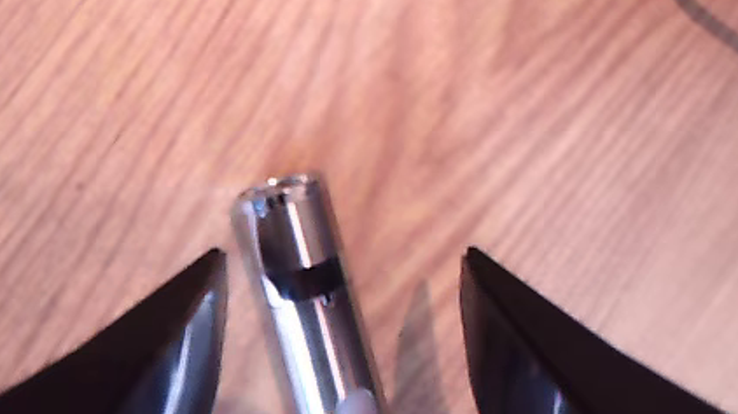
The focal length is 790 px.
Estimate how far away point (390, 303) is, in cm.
15.9
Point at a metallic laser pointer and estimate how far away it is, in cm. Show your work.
Location: (317, 357)
Endpoints: (281, 367), (366, 344)
Apparent size = √((366 − 281)² + (367 − 344)²) = 88 px
True size ≈ 1.6 cm
Depth = focal length × true size / apparent size = 790 × 1.6 / 88 = 14.4 cm
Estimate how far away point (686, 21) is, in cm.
18.2
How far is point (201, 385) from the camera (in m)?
0.112
